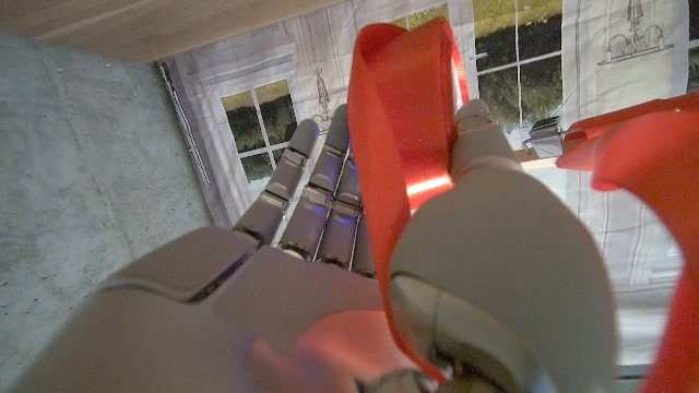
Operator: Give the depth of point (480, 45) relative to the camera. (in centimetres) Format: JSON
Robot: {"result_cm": 46.8}
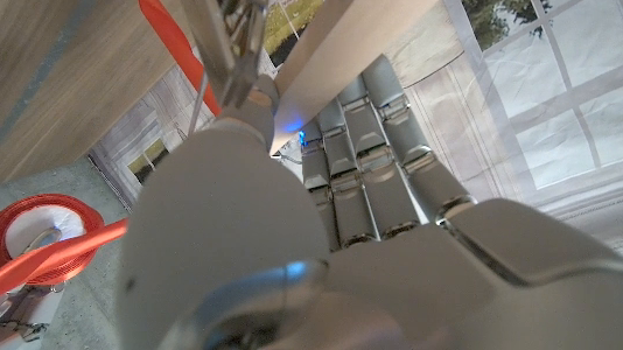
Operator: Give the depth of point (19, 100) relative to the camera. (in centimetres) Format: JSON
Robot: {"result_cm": 43.7}
